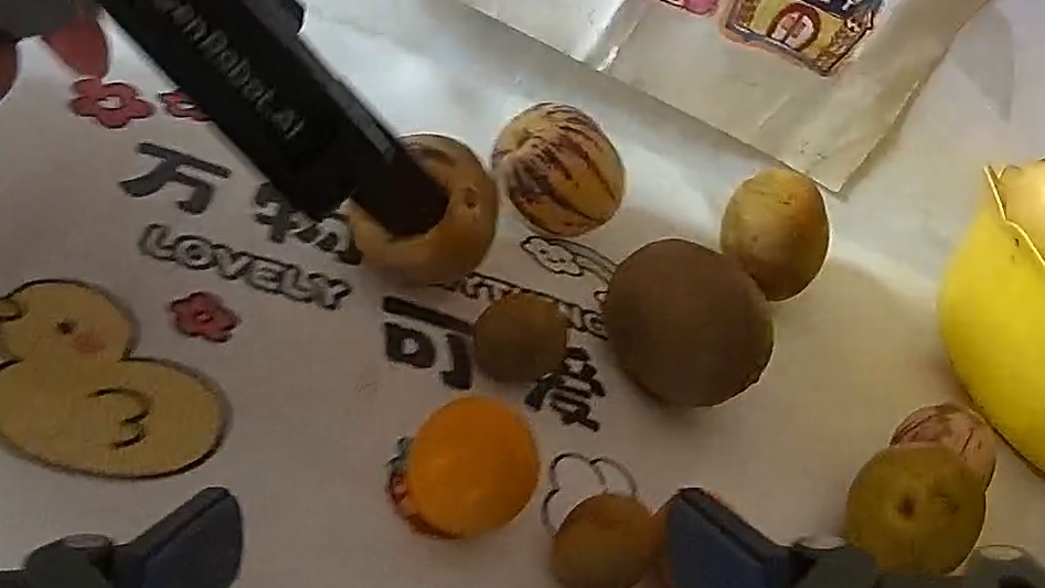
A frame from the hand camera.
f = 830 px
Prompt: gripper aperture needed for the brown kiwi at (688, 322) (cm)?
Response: 5.4

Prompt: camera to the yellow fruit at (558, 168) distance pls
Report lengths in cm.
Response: 29.3

